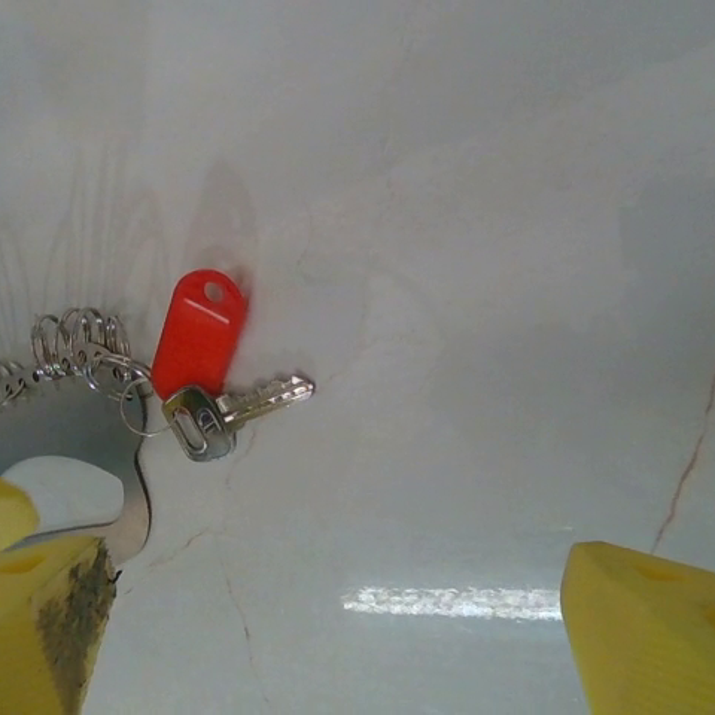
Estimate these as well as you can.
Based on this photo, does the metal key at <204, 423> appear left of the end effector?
yes
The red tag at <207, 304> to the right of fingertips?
no
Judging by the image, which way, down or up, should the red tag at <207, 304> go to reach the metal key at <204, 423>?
down
